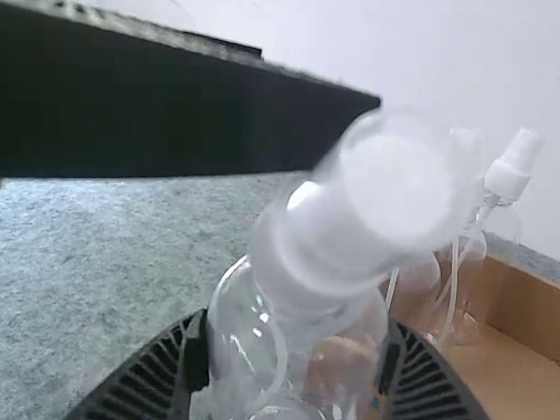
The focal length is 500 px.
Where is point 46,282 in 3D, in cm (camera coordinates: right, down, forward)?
(-14.6, 4.6, 31.4)

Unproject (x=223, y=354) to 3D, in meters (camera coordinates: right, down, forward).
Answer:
(-0.014, 0.035, 0.121)

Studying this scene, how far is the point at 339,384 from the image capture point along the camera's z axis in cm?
11.9

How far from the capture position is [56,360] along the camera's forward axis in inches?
10.38

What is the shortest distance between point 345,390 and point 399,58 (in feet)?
1.69

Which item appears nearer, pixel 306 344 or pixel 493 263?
pixel 306 344

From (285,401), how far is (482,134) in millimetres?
473

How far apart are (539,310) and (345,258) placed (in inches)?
11.40

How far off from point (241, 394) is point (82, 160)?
7.5cm

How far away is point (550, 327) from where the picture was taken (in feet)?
1.04

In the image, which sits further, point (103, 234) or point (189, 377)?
point (103, 234)

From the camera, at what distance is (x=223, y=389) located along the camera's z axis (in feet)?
0.41

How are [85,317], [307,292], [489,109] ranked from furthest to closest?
[489,109], [85,317], [307,292]

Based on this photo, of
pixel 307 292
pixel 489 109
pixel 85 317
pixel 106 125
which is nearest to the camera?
pixel 106 125

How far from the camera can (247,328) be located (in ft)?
0.38

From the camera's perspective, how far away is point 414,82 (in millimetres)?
565

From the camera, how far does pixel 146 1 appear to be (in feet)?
2.99

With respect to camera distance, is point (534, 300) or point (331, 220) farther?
point (534, 300)

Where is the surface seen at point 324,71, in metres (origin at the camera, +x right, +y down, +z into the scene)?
(0.058, -0.180, 0.654)

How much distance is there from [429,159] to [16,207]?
1.264 feet

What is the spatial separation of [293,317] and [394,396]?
0.086 ft

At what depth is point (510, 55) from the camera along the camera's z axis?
487mm

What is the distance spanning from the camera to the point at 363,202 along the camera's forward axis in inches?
3.11
